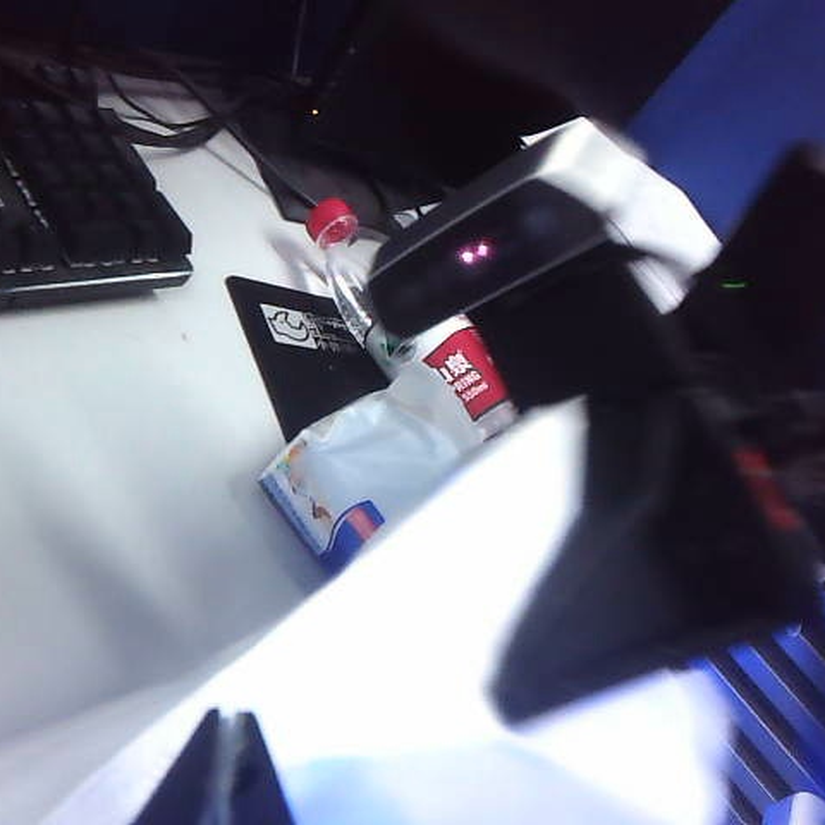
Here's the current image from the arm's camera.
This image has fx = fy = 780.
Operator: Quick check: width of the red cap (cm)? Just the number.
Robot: 3.2
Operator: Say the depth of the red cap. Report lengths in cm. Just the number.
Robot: 50.5
